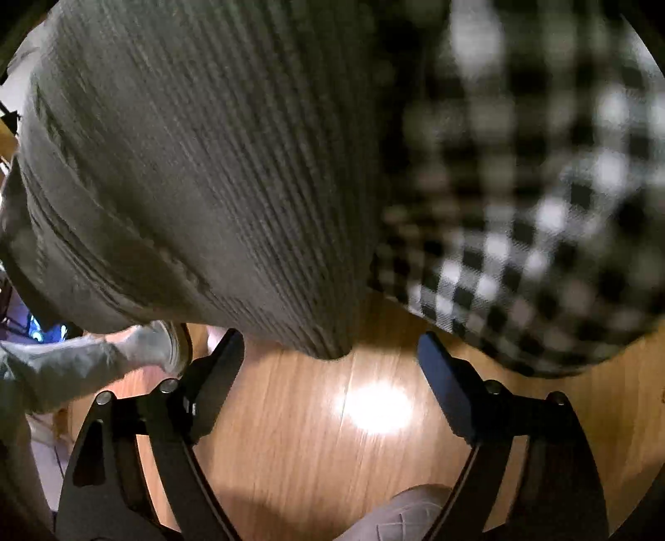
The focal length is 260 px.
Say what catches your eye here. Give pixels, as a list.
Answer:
- wooden floor (312, 436)

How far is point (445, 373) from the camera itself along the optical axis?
0.088 metres

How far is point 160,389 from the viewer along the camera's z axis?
68 millimetres

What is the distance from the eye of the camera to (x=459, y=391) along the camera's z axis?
0.075m

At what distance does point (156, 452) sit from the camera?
4.6 cm

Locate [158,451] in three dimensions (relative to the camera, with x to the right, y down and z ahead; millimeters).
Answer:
(-48, 50, 47)

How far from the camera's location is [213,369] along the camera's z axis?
84mm

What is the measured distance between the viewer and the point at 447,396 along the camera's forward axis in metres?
0.083

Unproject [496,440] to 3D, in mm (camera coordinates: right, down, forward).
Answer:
(49, 50, 53)

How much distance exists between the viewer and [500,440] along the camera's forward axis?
0.172 ft

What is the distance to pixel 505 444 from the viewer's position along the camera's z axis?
0.051m
